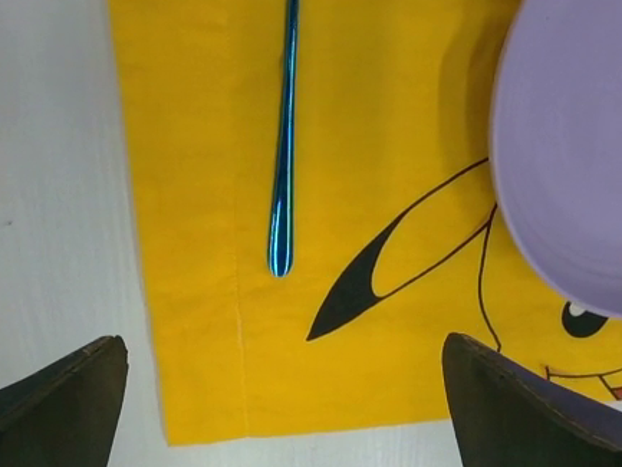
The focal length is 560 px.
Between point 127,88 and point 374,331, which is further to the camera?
point 374,331

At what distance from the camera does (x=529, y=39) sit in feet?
0.760

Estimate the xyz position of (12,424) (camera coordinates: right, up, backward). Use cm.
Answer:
(-4.8, -3.0, -8.4)

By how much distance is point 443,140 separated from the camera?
25.2 cm

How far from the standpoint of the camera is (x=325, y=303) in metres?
0.266

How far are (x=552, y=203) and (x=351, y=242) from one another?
9.4 centimetres

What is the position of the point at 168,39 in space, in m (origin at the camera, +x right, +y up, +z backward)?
(-0.055, 0.074, -0.218)

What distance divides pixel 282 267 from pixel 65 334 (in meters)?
0.104

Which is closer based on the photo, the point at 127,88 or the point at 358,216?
the point at 127,88

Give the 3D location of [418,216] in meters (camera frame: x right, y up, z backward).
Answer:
(0.049, 0.007, -0.261)

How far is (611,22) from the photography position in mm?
246

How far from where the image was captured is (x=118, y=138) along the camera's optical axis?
22.6 centimetres

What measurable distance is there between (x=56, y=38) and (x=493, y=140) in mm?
174

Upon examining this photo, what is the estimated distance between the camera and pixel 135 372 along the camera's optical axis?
25.9cm

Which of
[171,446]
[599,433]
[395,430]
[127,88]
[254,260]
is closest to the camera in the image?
[599,433]

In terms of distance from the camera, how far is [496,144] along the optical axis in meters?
0.232

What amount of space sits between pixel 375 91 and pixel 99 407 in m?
0.169

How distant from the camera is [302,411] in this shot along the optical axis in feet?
0.927

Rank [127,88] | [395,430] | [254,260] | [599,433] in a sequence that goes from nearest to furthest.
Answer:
1. [599,433]
2. [127,88]
3. [254,260]
4. [395,430]

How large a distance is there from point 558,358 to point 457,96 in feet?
0.504

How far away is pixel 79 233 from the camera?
9.23 inches

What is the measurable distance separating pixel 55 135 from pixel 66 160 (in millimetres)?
10

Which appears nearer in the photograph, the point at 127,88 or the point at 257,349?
the point at 127,88
